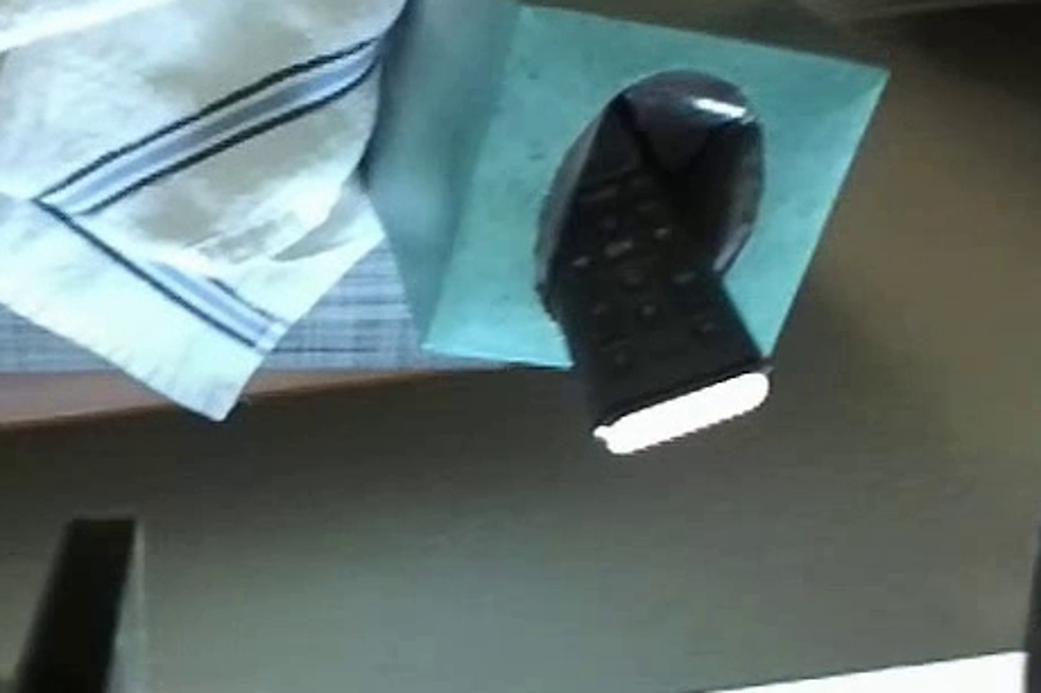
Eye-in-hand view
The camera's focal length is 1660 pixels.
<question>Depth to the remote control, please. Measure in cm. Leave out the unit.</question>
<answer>48.0</answer>
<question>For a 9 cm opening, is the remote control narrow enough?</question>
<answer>yes</answer>
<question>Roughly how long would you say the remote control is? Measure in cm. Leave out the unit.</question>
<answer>8.7</answer>
